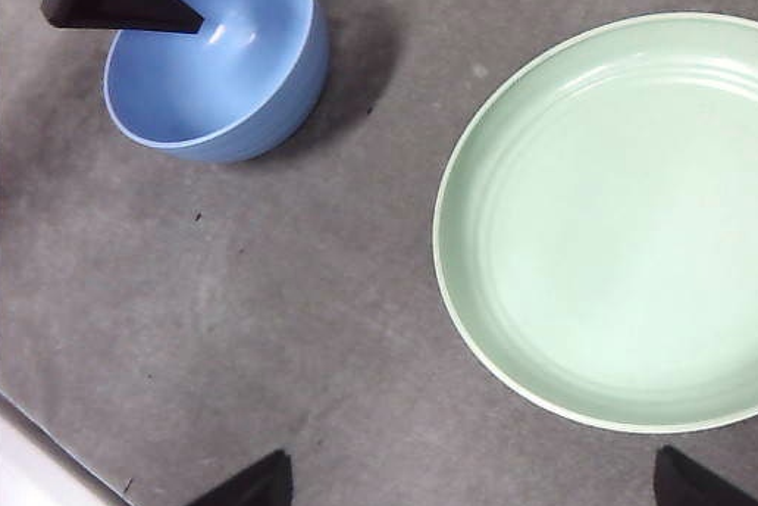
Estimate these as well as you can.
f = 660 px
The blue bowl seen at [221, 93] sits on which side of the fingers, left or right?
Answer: left
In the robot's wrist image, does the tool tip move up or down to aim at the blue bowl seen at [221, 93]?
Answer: up
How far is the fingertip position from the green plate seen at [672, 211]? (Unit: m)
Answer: 0.228 metres
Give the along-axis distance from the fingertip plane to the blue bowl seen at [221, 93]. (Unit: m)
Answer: 0.341 metres
